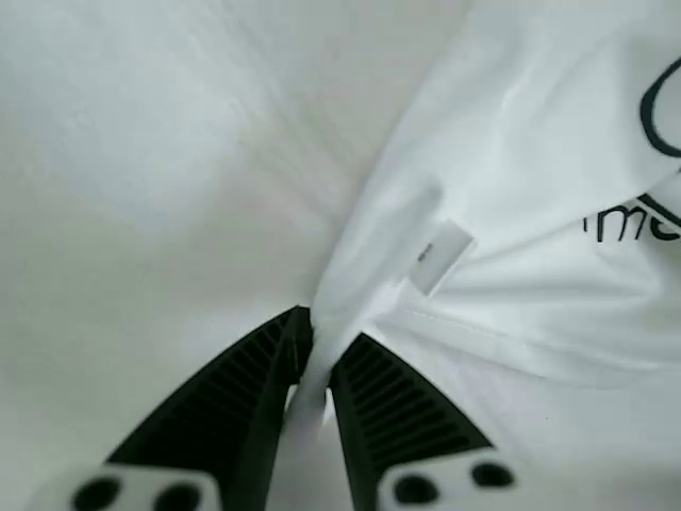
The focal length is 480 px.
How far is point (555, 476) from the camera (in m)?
0.219
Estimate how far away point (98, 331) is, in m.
0.193
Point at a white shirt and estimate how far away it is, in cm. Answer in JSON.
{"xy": [511, 139], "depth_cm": 15.1}
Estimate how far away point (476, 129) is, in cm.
14.8
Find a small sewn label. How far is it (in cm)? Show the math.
Position in the image: (438, 254)
Endpoints: (415, 287), (461, 229)
Span in pixels = √((461 − 415)² + (287 − 229)²) = 74 px
Physical span ≈ 2.3 cm
Distance = focal length × physical span ÷ span in pixels = 480 × 2.3 ÷ 74 = 14.9 cm
